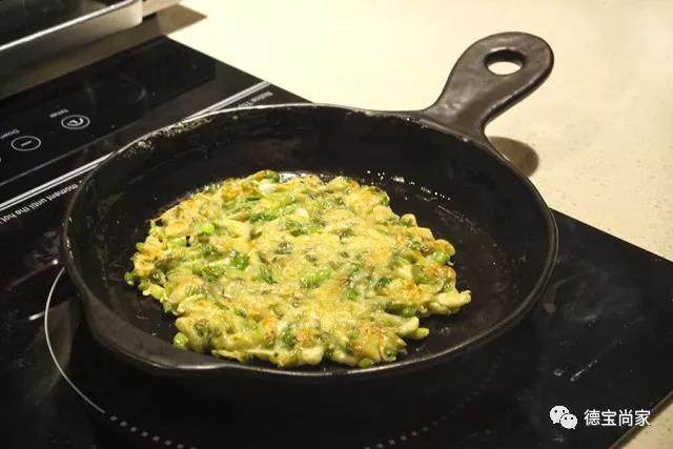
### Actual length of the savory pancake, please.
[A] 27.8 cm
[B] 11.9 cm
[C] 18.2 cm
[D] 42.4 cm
C

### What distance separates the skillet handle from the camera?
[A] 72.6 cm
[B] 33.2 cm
A

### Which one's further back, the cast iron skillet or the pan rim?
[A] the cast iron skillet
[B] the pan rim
A

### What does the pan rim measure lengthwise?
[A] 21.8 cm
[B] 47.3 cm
A

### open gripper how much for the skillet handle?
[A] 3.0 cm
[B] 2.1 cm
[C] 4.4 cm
C

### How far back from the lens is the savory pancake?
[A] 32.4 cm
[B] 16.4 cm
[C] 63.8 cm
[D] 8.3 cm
C

